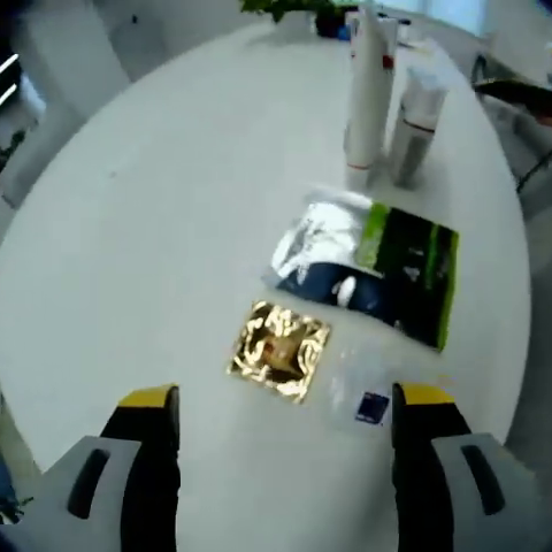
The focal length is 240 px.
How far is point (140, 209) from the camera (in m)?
0.260
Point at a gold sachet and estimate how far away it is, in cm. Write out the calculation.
Position in the image: (281, 342)
Edge pixels: (240, 336), (316, 365)
Apparent span = √((316 − 240)² + (365 − 336)²) = 81 px
Real span ≈ 6.3 cm
Distance = focal length × real span / apparent span = 240 × 6.3 / 81 = 18.7 cm
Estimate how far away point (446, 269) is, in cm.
18.0
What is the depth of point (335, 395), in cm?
16.0
